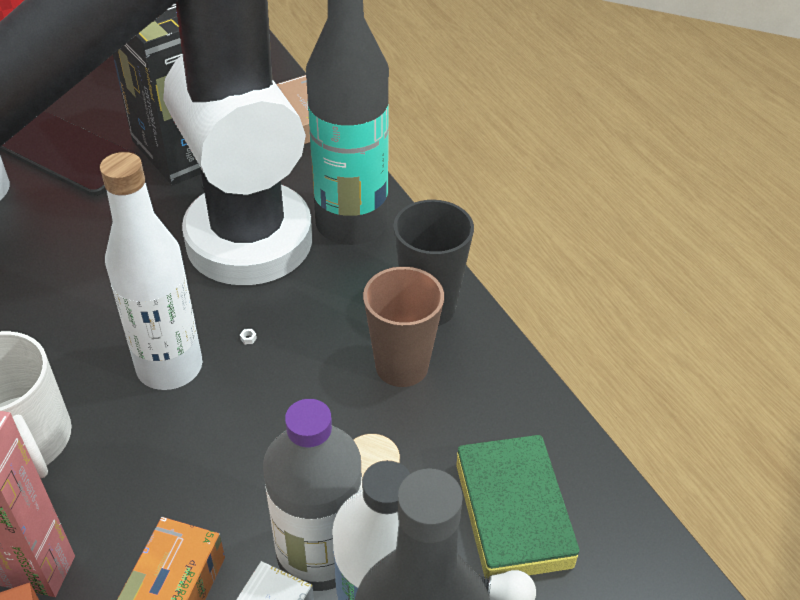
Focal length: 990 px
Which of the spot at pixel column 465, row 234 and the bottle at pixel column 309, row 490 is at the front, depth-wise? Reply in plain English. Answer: The bottle at pixel column 309, row 490 sits closer.
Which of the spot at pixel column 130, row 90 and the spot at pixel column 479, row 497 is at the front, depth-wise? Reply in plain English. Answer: The spot at pixel column 479, row 497 sits closer.
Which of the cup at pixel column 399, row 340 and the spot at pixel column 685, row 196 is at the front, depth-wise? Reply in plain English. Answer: The cup at pixel column 399, row 340 sits closer.
